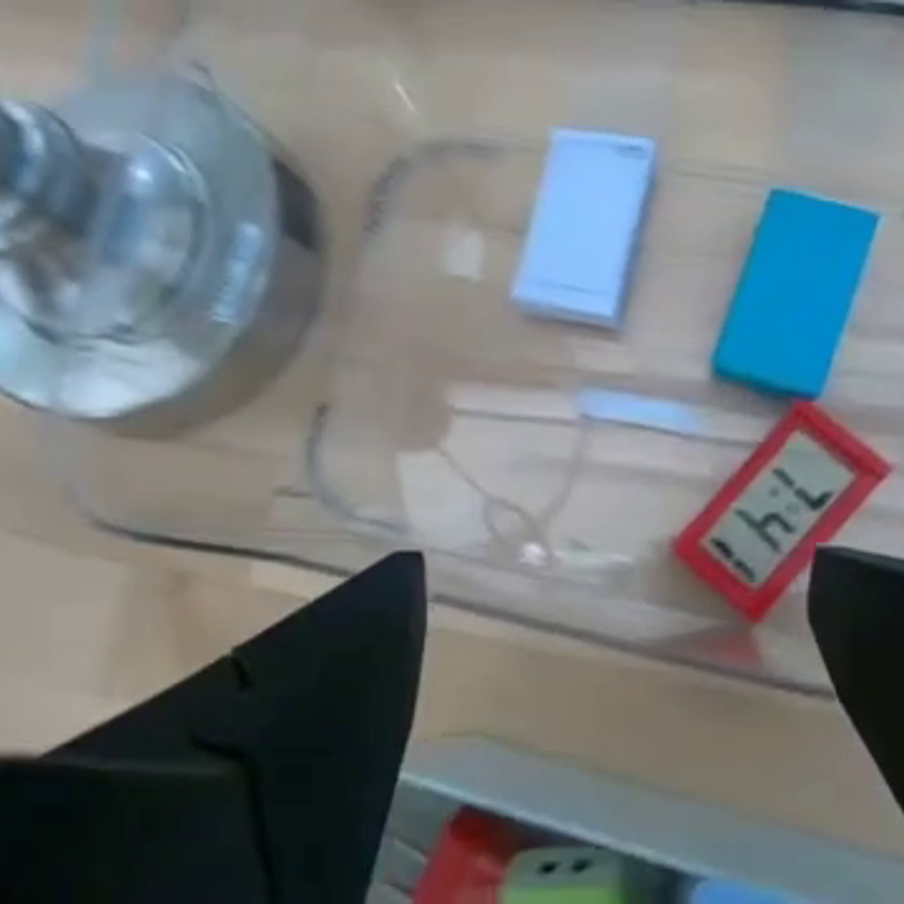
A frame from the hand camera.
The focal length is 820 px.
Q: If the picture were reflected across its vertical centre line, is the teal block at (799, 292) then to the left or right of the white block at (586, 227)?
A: left
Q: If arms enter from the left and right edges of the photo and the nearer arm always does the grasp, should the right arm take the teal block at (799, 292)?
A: yes
